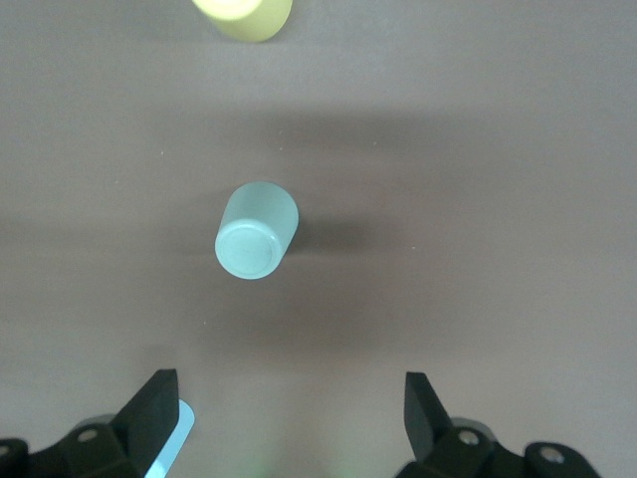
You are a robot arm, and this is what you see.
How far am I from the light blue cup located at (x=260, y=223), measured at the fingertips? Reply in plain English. Close to 17.3cm.
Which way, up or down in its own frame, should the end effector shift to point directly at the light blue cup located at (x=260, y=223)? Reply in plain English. Shift up.
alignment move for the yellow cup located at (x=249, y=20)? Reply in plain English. Roughly 3.8cm to the left and 19.9cm up.
